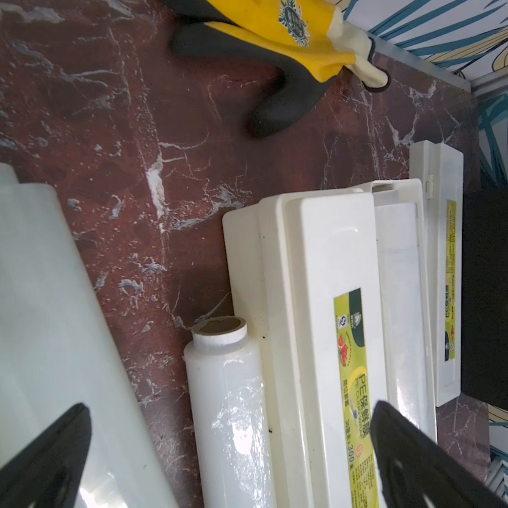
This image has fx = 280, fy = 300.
* **required lateral move for the yellow-black glove:** right
* **range to the yellow-black glove:** 25.2 cm
* **vertical fingertip jog to the yellow-black glove in wrist frame:** 13.6 cm up
